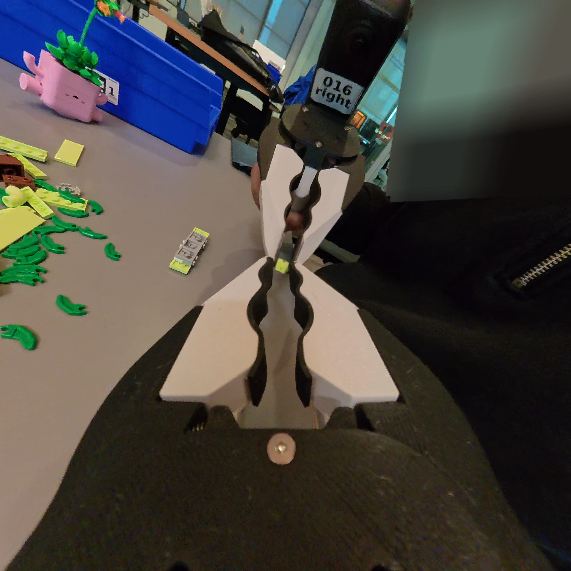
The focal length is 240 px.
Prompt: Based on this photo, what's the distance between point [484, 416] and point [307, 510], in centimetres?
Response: around 16 cm

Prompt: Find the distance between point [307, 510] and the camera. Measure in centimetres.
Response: around 4 cm

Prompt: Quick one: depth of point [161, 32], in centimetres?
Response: around 474 cm

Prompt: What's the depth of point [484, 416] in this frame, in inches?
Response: around 6 in

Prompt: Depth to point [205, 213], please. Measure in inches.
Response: around 12 in

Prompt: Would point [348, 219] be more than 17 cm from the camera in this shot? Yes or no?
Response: yes

